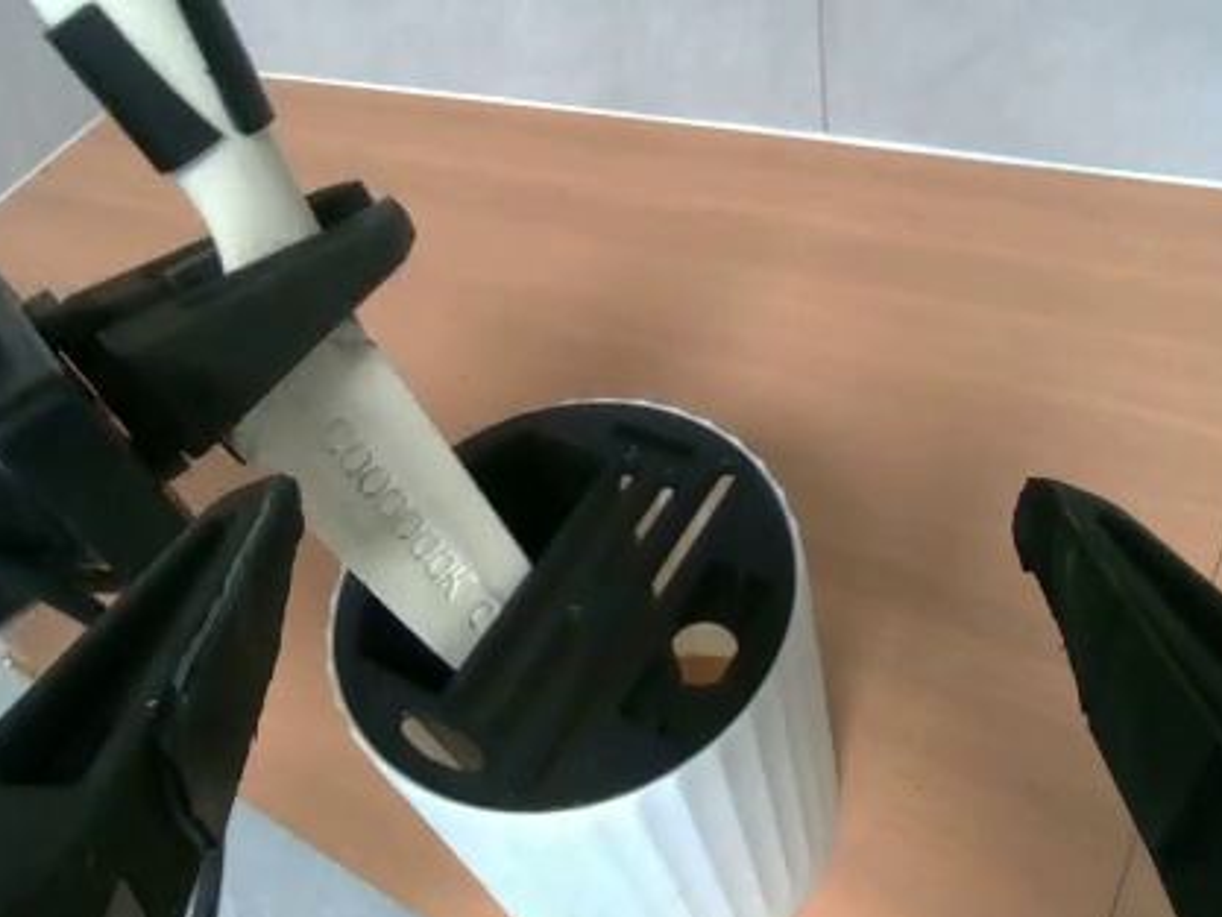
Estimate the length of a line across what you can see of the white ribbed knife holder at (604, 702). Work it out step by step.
Real size: about 14.2 cm
Opposite edges: (447, 842), (797, 531)
Size in the image = sqrt((797 - 447)^2 + (842 - 531)^2) = 468 px
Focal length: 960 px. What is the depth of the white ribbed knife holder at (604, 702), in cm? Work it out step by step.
Distance = focal length * real size / size in the image = 960 * 14.2 / 468 = 29.1 cm
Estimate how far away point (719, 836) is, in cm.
30.1
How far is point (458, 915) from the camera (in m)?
0.444
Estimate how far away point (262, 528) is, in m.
0.115
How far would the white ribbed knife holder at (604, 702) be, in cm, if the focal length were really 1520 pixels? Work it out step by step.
Distance = focal length * real size / size in the image = 1520 * 14.2 / 468 = 46.1 cm
